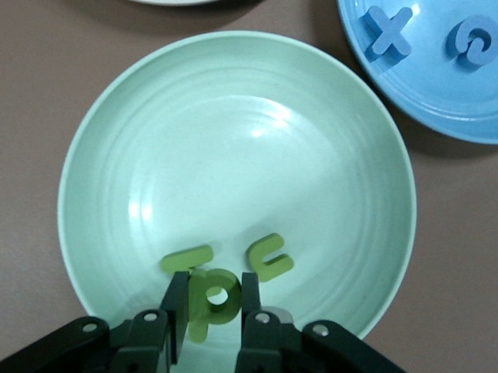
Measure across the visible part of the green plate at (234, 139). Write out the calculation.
Real size ~ 19.3 cm
Opposite edges: (62, 173), (414, 189)
Size in pixels = sqrt((414 - 62)**2 + (189 - 173)**2) = 352 px
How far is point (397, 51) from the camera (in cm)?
20.9
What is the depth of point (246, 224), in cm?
20.9
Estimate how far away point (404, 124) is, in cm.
22.3
